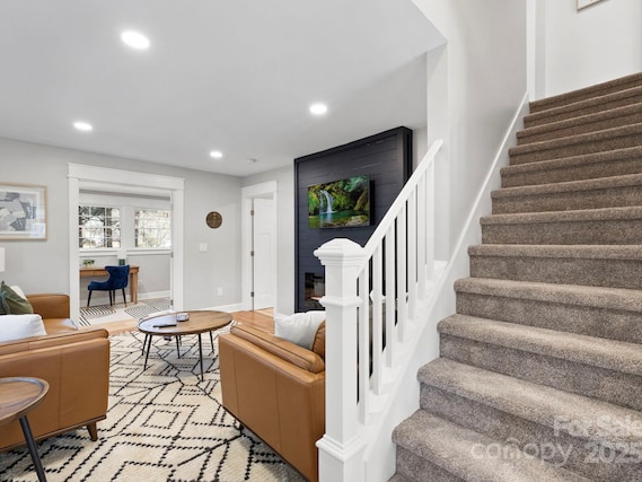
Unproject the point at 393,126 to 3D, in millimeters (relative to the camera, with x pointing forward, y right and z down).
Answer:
(3502, 748, -1189)

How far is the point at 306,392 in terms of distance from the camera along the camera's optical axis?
1.40 metres

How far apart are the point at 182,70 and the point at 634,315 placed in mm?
2823

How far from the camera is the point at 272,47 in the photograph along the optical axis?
2.03 m

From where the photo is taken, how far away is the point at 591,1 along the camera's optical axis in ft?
12.1

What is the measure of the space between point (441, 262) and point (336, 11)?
1.46 meters

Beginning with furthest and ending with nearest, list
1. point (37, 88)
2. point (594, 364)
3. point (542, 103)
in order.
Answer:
point (542, 103), point (37, 88), point (594, 364)

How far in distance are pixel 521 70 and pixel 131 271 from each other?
22.3 ft

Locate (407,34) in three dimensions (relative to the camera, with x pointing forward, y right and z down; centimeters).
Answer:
(192, 49, -118)

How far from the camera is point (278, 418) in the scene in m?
1.58

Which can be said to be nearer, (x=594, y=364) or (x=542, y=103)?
(x=594, y=364)

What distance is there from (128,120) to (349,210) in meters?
2.48

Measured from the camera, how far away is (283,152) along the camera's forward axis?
174 inches

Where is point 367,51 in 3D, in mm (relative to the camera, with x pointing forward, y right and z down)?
(2084, 285, -1180)

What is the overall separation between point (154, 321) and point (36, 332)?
1.31 m

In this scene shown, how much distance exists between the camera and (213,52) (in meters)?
2.05

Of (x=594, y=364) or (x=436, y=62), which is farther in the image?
(x=436, y=62)

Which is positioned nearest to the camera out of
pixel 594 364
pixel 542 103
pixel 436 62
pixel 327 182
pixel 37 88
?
pixel 594 364

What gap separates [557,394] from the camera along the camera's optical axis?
1359mm

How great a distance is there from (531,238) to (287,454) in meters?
1.84

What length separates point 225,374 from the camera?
206 centimetres

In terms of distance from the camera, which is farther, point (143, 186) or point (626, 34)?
point (143, 186)

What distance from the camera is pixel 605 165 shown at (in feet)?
7.15
